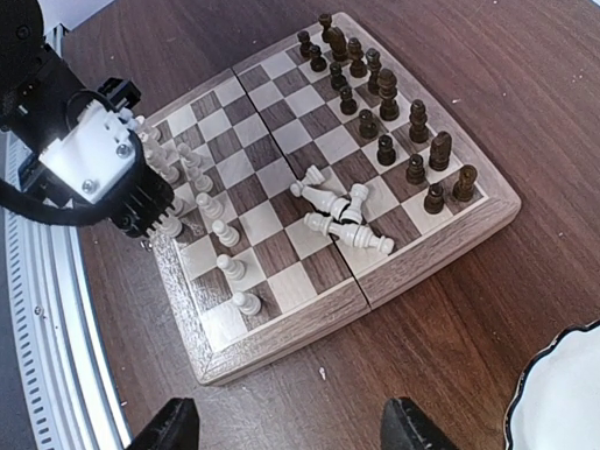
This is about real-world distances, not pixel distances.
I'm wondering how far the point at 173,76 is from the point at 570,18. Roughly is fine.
About 51 cm.
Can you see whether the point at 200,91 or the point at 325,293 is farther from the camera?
It would be the point at 200,91.
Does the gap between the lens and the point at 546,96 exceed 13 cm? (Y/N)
Y
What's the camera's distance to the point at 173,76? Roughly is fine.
I'd estimate 46 cm.
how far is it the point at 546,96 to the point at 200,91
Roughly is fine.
About 36 cm, straight-line.
